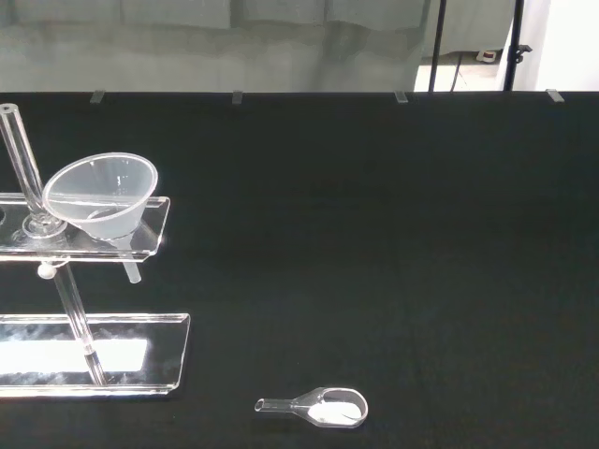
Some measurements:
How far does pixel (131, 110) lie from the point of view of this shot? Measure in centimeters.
99.5 cm.
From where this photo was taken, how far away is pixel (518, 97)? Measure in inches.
42.1 in.
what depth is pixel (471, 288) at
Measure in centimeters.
68.5 cm.
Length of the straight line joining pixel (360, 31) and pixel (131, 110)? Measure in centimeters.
63.8 cm.
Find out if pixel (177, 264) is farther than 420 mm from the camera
Yes.
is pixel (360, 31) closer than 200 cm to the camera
Yes.
